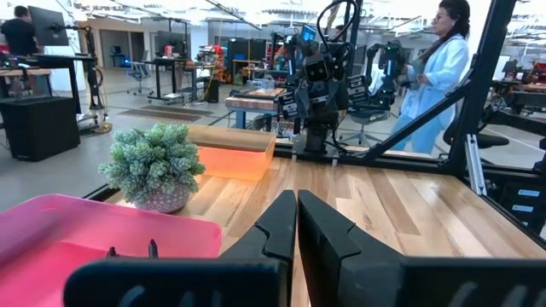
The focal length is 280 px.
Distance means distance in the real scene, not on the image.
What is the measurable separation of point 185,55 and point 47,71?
2174mm

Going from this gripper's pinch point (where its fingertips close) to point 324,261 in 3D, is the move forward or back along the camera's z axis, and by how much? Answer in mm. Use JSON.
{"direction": "back", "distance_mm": 37}

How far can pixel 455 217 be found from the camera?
0.505 meters

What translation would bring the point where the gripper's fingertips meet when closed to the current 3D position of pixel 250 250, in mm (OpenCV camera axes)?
(-16, 2, -49)

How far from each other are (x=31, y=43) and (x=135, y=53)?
181.3cm

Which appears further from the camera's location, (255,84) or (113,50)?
(113,50)

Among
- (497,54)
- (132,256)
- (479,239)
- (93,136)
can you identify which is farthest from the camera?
(93,136)

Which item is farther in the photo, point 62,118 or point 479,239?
point 62,118

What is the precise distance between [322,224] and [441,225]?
1.642 feet

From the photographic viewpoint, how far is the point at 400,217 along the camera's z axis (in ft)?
1.629

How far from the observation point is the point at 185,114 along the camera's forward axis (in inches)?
184.71

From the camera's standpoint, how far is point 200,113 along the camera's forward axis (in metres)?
4.799

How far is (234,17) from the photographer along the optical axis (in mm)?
4545

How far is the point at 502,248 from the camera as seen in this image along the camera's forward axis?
424mm

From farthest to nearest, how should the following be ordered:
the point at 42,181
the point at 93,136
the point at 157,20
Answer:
1. the point at 157,20
2. the point at 93,136
3. the point at 42,181

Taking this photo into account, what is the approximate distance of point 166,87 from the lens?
5.276 metres

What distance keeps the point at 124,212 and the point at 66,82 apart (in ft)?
15.766

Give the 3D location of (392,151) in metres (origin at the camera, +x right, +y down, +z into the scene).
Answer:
(0.341, -0.013, 0.798)

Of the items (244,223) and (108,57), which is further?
(108,57)

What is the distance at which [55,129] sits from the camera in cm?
299.8

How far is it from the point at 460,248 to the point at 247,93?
1.895 meters

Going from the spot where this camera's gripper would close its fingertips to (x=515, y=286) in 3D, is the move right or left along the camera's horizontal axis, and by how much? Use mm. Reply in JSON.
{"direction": "right", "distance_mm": 23}

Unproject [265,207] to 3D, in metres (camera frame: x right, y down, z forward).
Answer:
(-0.017, 0.093, 0.501)

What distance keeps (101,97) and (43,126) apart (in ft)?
5.297

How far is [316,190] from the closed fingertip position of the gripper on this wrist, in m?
0.484

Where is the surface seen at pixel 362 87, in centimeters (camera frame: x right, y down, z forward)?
(19.5, -15.3, 61.7)

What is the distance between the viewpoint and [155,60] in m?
4.863
